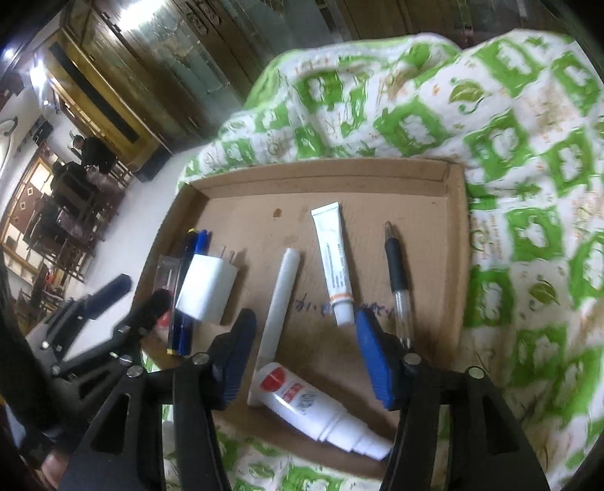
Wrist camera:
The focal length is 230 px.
To grab the tube near 325,217 from the side while staying clear of the white charger near 210,277, approach from its left or right side, camera's view?
(A) left
(B) right
Answer: (B)
From the camera's view, can you rule out the white charger near 210,277 being to the right of the tube near 325,217?
(A) yes
(B) no
Answer: (A)
